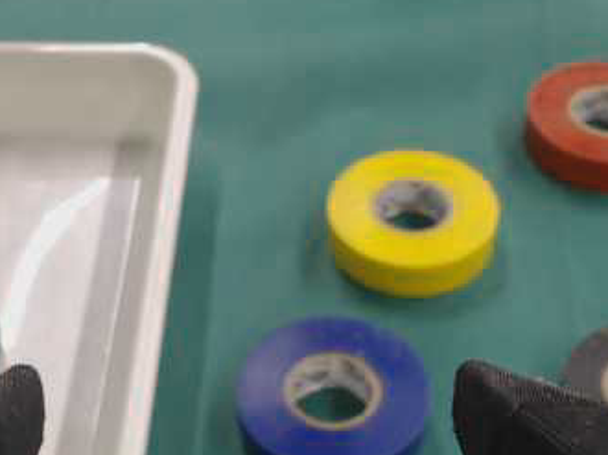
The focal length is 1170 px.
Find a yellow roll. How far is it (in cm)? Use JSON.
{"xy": [413, 214], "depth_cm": 53.4}
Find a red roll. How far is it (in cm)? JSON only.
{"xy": [605, 122], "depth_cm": 56.0}
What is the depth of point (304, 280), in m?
0.514
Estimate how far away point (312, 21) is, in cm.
63.6
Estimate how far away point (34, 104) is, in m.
0.573
